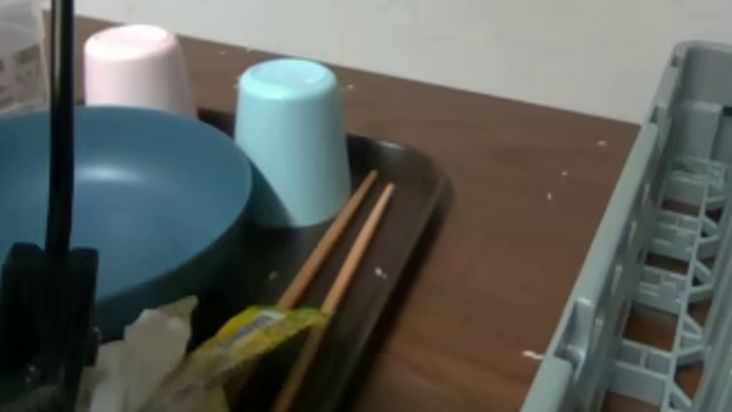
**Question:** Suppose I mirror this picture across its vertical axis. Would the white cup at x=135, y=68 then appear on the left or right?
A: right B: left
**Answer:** A

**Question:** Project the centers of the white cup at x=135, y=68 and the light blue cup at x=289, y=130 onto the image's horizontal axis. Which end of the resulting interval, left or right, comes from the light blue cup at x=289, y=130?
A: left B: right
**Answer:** B

